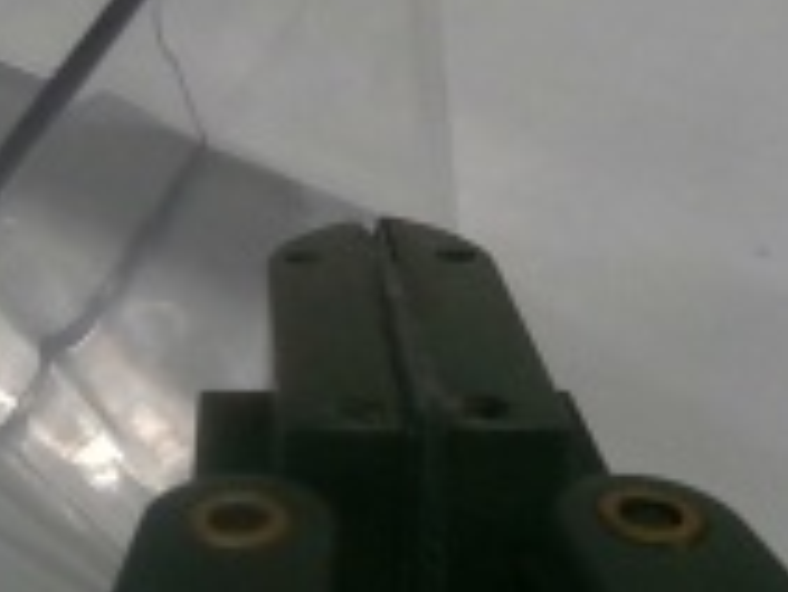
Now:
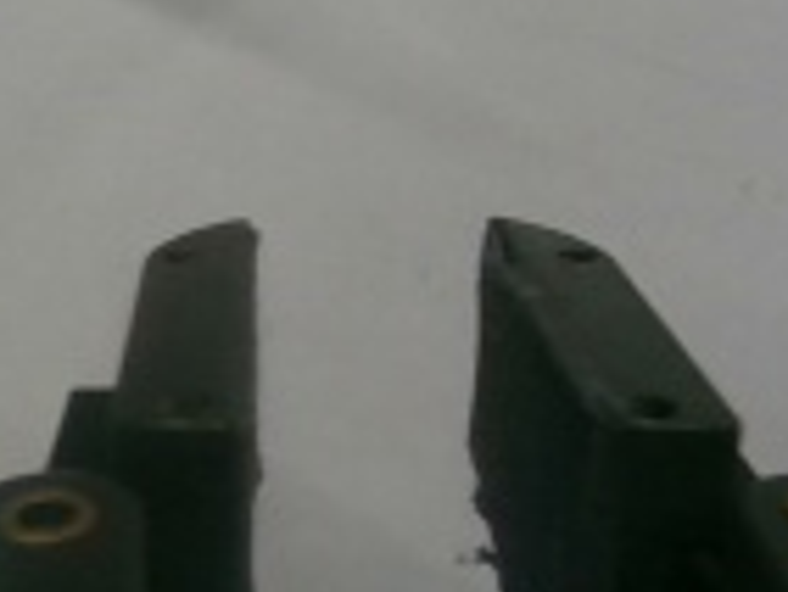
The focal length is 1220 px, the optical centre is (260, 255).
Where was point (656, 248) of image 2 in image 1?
out of view
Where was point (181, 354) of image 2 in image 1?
on the gripper
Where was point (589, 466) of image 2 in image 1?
on the gripper
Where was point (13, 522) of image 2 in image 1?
on the gripper
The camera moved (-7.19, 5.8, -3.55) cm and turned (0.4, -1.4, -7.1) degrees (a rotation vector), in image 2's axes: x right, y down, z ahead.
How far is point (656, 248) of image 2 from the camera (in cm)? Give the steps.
Match in image 1: out of view, so can't triangulate
Estimated depth ≈ 16.5 cm
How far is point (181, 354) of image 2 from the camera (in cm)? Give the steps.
Match in image 1: it moves with the camera, so can't triangulate
Estimated depth ≈ 8.6 cm
